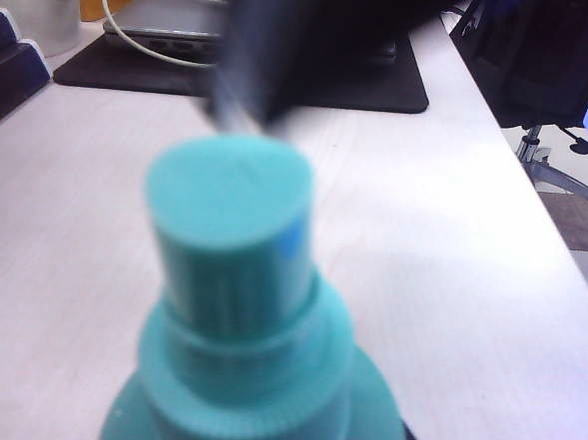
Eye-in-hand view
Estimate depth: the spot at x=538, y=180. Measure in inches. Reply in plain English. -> About 54.8 inches.
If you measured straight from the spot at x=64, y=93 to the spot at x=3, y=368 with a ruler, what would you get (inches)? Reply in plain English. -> ~8.4 inches
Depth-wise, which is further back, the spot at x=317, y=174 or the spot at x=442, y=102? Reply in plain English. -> The spot at x=442, y=102, it's more distant.
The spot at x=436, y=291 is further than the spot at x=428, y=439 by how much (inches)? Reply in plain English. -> 1.8 inches.
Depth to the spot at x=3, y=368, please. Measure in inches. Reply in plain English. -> Looks like 6.0 inches.
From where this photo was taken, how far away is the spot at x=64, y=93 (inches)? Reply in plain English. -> It's 12.1 inches away.
